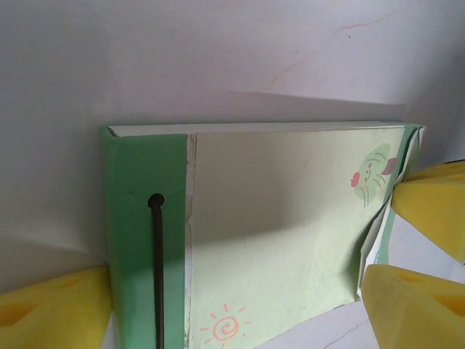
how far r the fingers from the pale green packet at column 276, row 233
I'd put it at 2.2 centimetres.
